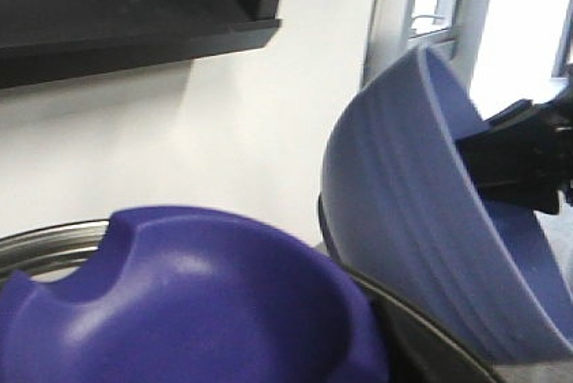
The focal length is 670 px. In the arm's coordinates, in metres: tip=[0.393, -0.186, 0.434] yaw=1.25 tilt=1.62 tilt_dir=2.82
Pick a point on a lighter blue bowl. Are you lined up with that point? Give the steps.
Lighter blue bowl: at (434, 218)
Where the gripper would land, going straight down: (189, 339)
Error right in the picture ≈ 0.092 m
Error up in the picture ≈ 0.128 m
Picture right, in the arm's axes = (cos(yaw), sin(yaw)) = (cos(1.25), sin(1.25)) = (0.315, 0.949)
Picture up, in the arm's axes = (-sin(yaw), cos(yaw)) = (-0.949, 0.315)
Move = error right * picture right + error up * picture up = 0.092 * (0.315, 0.949) + 0.128 * (-0.949, 0.315) = (-0.092, 0.128) m
New position = tip + move = (0.393, -0.186) + (-0.092, 0.128) = (0.301, -0.058) m
Distance to move = sqrt((-0.092)^2 + 0.128^2) = 0.158 m
Lined up (within 0.02 m)? 0.158 >= 0.02, so no
